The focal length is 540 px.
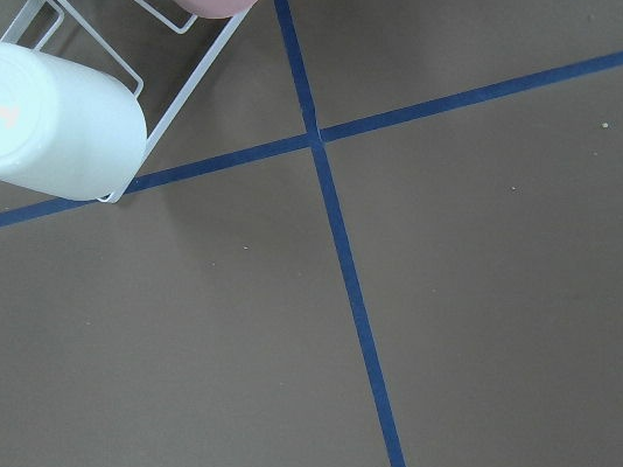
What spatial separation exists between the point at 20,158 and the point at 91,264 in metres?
0.174

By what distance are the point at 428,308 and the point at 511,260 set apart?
0.220 feet

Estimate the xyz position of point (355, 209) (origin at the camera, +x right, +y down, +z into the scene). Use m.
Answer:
(0.031, -0.017, 0.386)

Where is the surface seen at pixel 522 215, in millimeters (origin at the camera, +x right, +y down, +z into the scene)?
(148, -13, 377)

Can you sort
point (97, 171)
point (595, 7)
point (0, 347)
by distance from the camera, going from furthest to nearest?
point (0, 347)
point (595, 7)
point (97, 171)

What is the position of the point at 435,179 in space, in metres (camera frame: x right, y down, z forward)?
(0.088, -0.038, 0.381)

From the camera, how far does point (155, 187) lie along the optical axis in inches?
15.67

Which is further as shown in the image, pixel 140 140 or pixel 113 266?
pixel 113 266

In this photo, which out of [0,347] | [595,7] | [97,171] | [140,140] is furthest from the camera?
[0,347]

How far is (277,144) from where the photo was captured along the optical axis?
1.281 ft

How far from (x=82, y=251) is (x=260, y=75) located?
0.183m

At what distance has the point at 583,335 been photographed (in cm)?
37.4

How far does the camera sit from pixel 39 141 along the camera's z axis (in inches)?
9.48

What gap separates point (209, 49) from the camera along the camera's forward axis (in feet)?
1.274

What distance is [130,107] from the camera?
30.0cm

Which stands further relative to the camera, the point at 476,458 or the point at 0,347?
the point at 0,347

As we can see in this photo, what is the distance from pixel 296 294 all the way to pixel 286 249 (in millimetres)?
34

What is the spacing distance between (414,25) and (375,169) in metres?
0.106

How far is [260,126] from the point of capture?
0.391 metres

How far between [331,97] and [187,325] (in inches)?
7.65

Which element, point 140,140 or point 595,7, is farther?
point 595,7

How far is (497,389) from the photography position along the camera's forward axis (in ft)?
1.245

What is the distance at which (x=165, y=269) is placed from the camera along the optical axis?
1.306 ft
